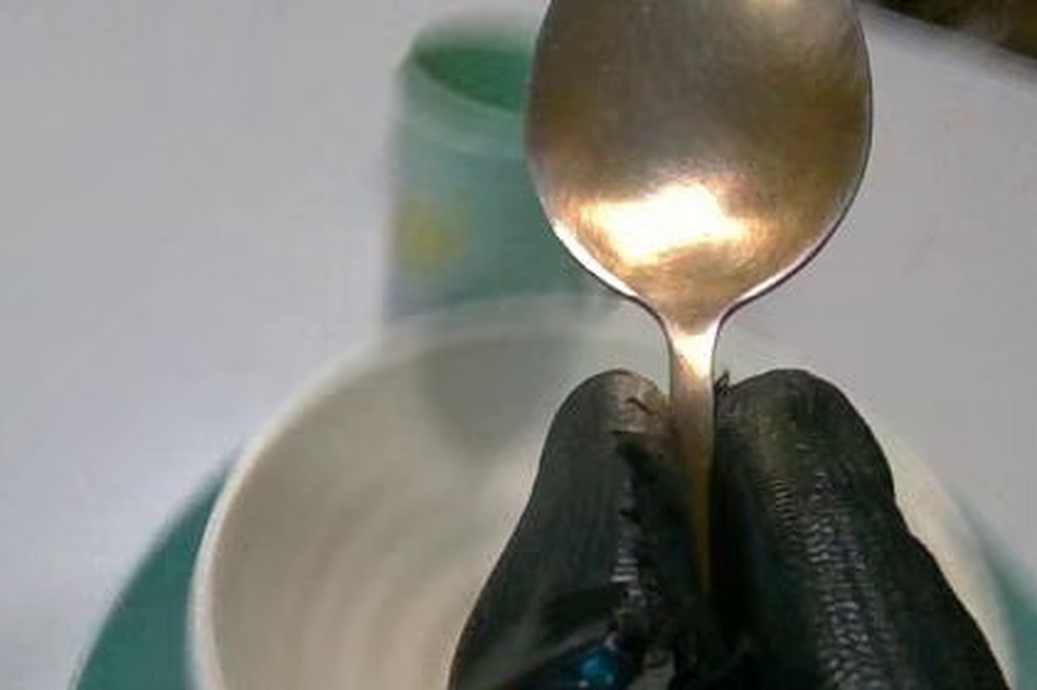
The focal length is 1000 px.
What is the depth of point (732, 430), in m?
0.094
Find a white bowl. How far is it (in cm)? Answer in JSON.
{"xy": [363, 516], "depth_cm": 23.0}
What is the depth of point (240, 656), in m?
0.193
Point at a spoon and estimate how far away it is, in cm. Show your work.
Pixel: (698, 134)
Edge pixels: (527, 149), (811, 255)
Apparent size = √((811 - 527)² + (255 - 149)²) = 303 px
Physical size ≈ 3.7 cm
Depth = focal length · physical size / apparent size = 1000 · 3.7 / 303 = 12.2 cm
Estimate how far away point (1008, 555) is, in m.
0.309
